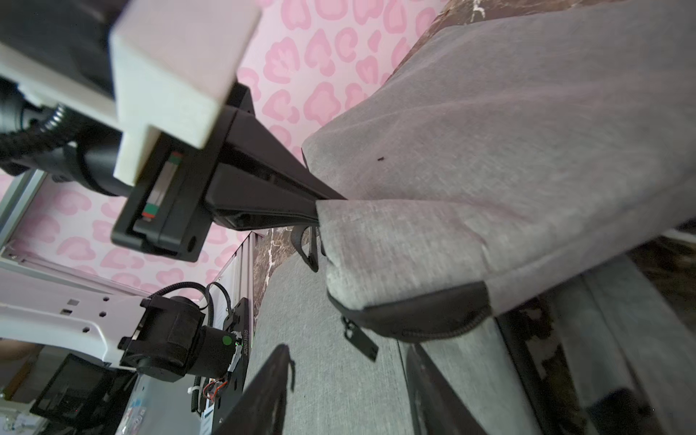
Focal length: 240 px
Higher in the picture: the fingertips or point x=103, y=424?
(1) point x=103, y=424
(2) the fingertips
2

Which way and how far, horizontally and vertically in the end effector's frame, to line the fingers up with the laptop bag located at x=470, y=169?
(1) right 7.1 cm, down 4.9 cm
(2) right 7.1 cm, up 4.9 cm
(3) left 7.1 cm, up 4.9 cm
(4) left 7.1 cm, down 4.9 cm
2

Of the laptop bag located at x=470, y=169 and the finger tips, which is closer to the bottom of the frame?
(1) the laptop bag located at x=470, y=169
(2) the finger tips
2

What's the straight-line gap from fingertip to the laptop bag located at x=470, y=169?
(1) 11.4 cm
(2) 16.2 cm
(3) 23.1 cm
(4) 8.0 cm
1

